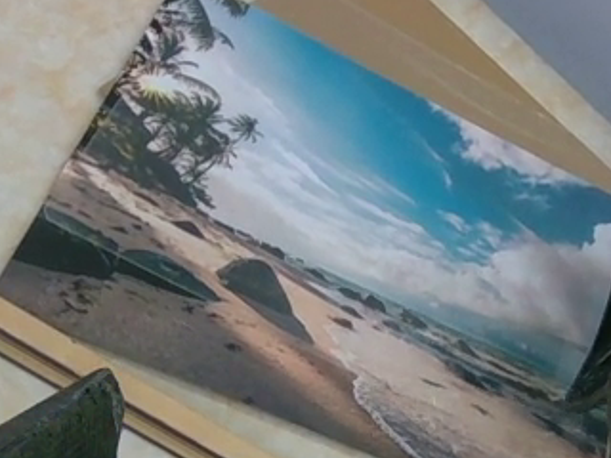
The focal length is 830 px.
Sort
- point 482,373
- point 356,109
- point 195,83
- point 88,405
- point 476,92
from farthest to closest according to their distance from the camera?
point 476,92
point 356,109
point 195,83
point 482,373
point 88,405

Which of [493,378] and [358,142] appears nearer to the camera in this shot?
[493,378]

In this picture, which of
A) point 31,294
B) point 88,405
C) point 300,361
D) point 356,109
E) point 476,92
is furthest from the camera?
point 476,92

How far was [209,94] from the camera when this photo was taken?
0.576 metres

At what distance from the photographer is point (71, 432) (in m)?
0.122

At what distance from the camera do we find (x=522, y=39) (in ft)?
2.681

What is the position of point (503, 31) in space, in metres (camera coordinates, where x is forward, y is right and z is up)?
(0.741, 0.178, 0.176)

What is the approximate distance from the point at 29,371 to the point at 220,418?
104 millimetres

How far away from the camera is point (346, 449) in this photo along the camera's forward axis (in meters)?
0.476

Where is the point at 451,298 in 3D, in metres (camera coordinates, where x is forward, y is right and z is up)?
(0.561, 0.101, -0.048)

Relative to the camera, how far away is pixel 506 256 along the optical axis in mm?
599

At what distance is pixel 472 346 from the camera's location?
54.6 centimetres

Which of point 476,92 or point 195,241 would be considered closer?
point 195,241

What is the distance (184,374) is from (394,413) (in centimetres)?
13.0

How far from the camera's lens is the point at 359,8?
0.680 meters

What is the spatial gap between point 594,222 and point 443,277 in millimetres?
165

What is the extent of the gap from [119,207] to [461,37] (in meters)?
0.352

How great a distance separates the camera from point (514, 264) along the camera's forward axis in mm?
597

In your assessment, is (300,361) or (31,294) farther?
(300,361)

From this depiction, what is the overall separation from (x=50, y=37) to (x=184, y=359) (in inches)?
9.38

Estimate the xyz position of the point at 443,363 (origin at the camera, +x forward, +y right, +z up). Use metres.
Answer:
(0.530, 0.091, -0.088)

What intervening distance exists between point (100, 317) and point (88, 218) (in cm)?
6.5

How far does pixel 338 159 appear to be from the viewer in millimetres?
590
